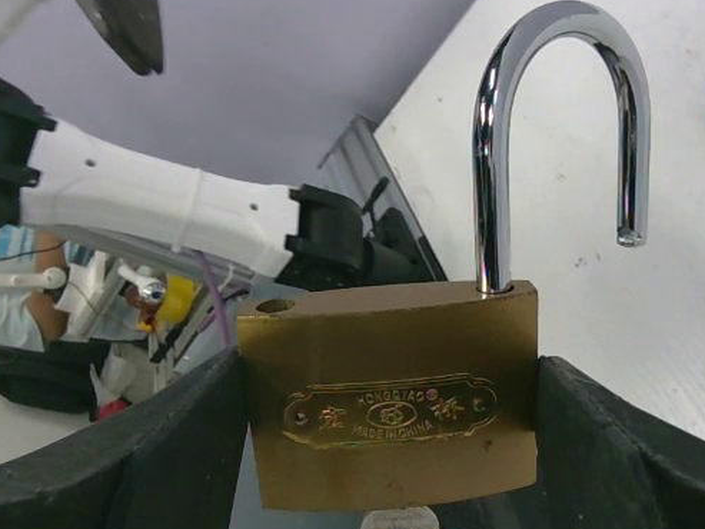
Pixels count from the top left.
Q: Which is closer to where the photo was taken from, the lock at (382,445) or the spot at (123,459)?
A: Pretty sure it's the spot at (123,459).
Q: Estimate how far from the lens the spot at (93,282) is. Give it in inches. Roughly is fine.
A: 56 inches, roughly.
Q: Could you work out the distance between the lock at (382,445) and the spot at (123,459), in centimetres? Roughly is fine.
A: roughly 7 centimetres
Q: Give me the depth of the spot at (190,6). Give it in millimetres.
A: 680 millimetres, roughly.
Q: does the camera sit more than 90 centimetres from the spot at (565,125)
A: no
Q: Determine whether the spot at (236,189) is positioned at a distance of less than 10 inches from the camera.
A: no
